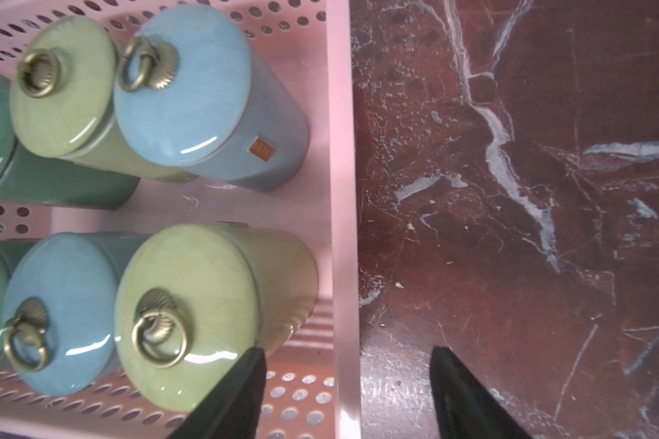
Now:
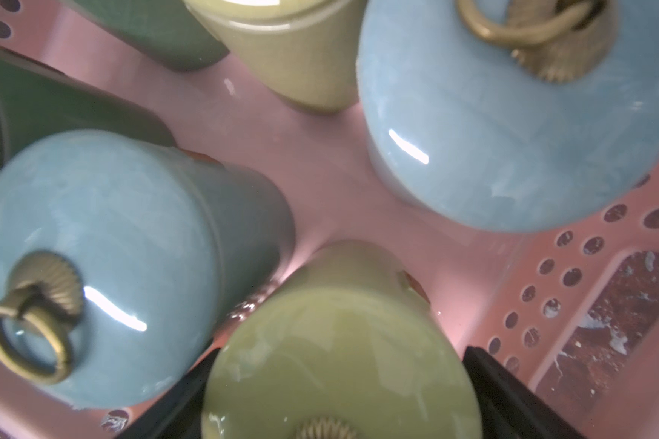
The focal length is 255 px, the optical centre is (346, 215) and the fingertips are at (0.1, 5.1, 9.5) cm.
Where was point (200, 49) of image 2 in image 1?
[116, 187]
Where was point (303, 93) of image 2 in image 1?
[156, 172]
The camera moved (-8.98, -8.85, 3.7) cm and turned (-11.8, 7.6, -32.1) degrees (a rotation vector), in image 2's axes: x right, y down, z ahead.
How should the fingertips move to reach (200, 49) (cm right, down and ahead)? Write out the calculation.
Same point in image 1: (116, 187)
Lens distortion: small
Without the rotation = (116, 187) rotated by (11.8, -7.6, 32.1) degrees = (99, -37)
Disparity in x = 99 - 200 = -101 px
Pixels from centre = 99 - 346 = -247 px
Depth = (focal length * move right - pixels from centre * move ahead) / disparity = (255 * (-8.98) - (-247) * 3.7) / (-101) = (-2289.9 - (-913.9)) / (-101) = -1376 / (-101) = 13.6 cm
Right of the camera ≈ -7.7 cm
Down from the camera ≈ -8.3 cm
From the fingertips = (right, down, depth) - fingertips = (-7.7, -8.3, 13.6) - (0.1, 5.1, 9.5) = (-7.8, -13.4, 4.1) cm
Between the fingers? no
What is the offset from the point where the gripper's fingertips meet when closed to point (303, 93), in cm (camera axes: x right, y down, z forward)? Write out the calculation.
Same point in image 1: (156, 172)
Lens distortion: small
Without the rotation = (156, 172) rotated by (11.8, -7.6, 32.1) degrees = (156, -21)
Disparity in x = 156 - 303 = -147 px
Pixels from centre = 156 - 346 = -190 px
Depth = (focal length * move right - pixels from centre * move ahead) / disparity = (255 * (-8.98) - (-190) * 3.7) / (-147) = (-2289.9 - (-703)) / (-147) = -1586.9 / (-147) = 10.8 cm
Right of the camera ≈ -1.8 cm
Down from the camera ≈ -4.8 cm
From the fingertips = (right, down, depth) - fingertips = (-1.8, -4.8, 10.8) - (0.1, 5.1, 9.5) = (-1.9, -9.9, 1.3) cm
Between the fingers? no
